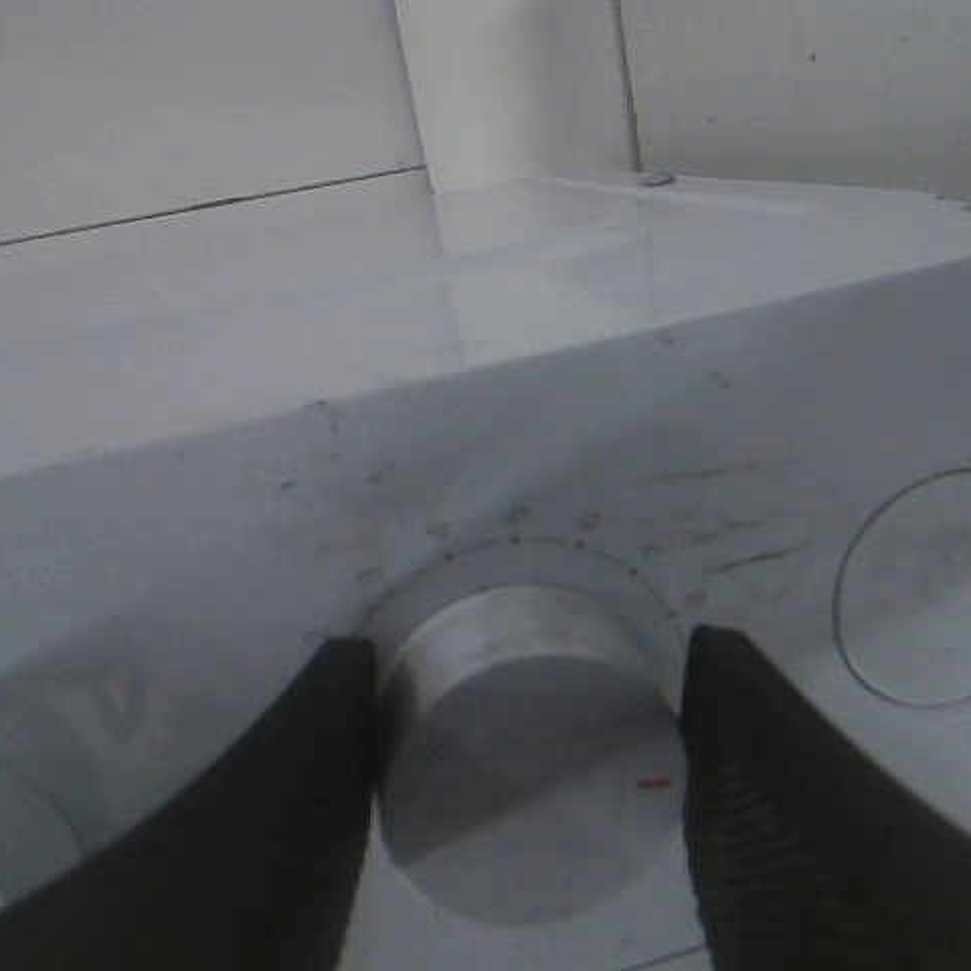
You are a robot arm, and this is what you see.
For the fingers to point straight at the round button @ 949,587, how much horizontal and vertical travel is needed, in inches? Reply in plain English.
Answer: 2.3 in right and 0.1 in up should do it.
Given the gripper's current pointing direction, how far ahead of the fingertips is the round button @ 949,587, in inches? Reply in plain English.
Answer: About 0.9 in.
